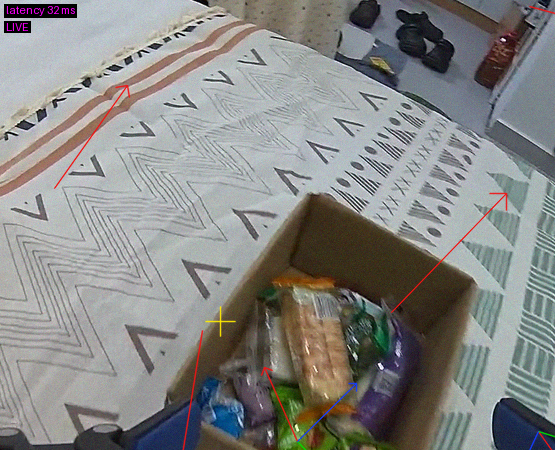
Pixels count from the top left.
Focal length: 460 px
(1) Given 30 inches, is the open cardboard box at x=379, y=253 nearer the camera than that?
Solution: yep
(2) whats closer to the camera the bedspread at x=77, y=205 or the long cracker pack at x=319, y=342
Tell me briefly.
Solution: The long cracker pack is the nearer one.
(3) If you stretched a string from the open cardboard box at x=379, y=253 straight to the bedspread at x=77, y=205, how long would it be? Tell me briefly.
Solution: Roughly 11.6 inches in a straight line.
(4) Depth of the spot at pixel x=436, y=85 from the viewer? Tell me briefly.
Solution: It's roughly 65.3 inches from the lens.
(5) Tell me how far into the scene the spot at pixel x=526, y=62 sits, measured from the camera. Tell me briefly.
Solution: I'd say 53.4 inches.
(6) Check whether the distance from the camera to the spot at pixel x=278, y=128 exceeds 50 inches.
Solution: nope
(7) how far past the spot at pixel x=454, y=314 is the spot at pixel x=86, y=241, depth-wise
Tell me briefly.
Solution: 2.9 inches more distance.
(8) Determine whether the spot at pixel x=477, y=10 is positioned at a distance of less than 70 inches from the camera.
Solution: nope
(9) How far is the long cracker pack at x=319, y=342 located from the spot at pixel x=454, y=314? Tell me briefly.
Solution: Just about 4.5 inches.
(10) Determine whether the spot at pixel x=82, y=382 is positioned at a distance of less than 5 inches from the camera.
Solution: nope
